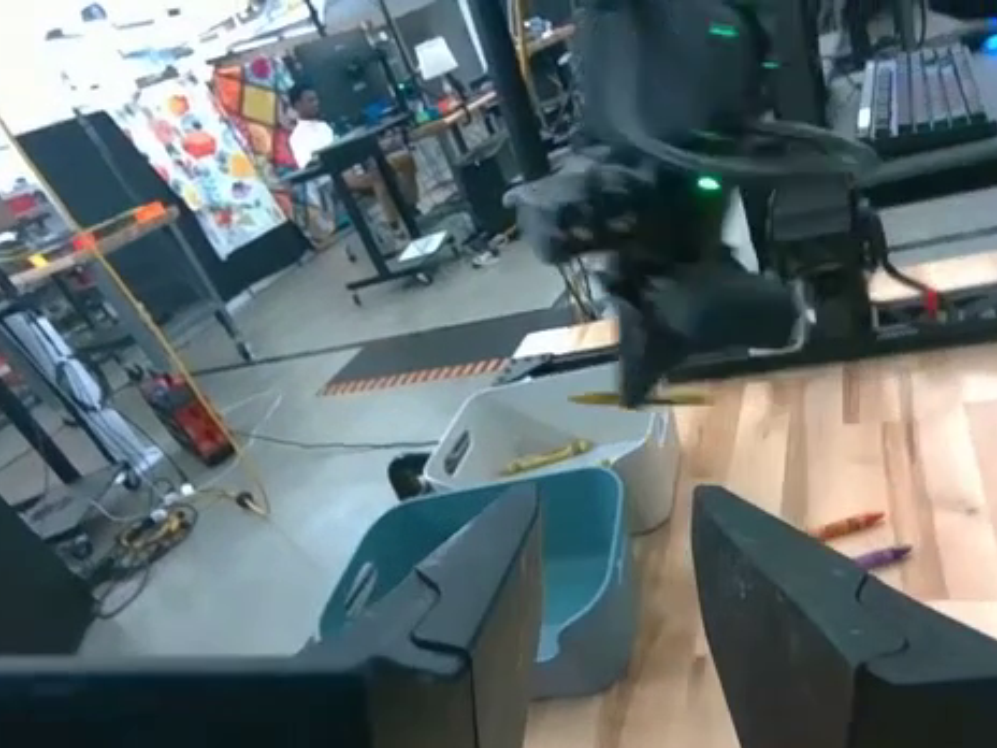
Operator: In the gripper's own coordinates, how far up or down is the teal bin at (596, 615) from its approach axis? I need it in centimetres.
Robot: 19.6 down
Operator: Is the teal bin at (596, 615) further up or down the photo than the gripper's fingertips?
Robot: down
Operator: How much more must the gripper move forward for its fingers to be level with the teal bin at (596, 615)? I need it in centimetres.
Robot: 22.8
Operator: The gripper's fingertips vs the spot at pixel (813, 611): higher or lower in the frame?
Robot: higher
